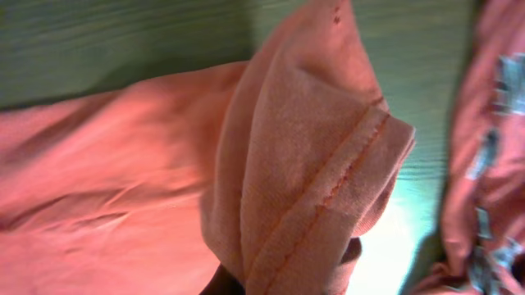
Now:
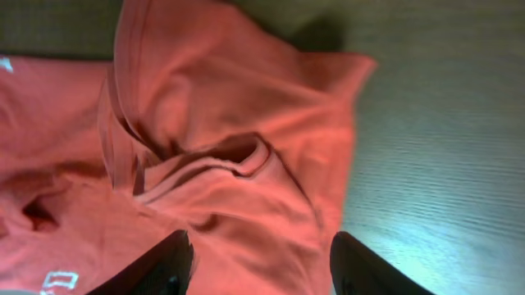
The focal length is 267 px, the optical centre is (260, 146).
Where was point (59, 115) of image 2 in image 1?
out of view
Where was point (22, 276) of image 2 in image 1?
out of view
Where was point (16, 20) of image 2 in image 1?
out of view
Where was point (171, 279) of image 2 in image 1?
on the gripper
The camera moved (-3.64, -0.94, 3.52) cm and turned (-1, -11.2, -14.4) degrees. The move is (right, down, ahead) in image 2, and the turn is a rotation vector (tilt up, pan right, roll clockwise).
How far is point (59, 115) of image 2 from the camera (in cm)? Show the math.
Same point in image 1: out of view, so can't triangulate
Depth by eye ≈ 21.9 cm
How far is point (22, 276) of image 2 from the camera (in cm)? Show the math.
Same point in image 1: out of view, so can't triangulate
Depth by eye ≈ 29.6 cm
